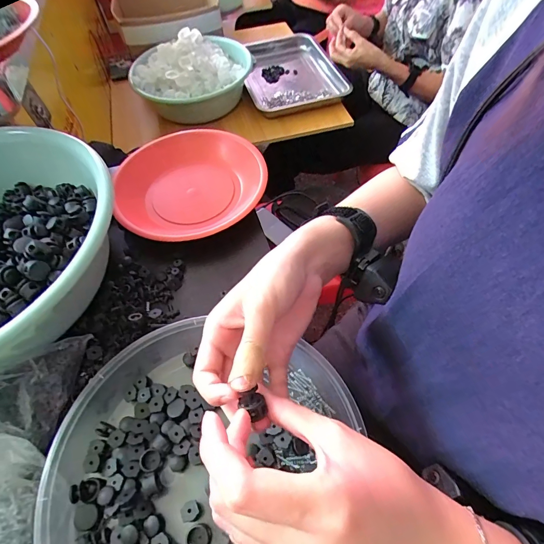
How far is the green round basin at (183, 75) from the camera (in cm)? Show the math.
Opposite edges: (129, 70), (251, 70)
True span ≈ 31.6 cm
Span in the image = 251 - 129 = 122 px
Focal length ≈ 340 px
Depth = focal length * true span / span in the image = 340 * 31.6 / 122 = 88.1 cm
